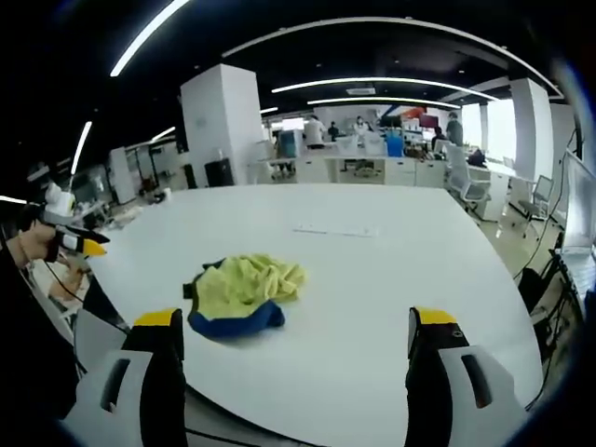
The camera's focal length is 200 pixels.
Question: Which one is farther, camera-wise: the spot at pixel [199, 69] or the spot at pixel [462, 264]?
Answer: The spot at pixel [199, 69].

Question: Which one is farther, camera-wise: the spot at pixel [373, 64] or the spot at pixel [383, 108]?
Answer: The spot at pixel [383, 108].

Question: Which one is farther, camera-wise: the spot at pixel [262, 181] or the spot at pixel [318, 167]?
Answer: The spot at pixel [262, 181].

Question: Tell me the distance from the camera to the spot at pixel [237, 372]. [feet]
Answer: 0.8 feet.

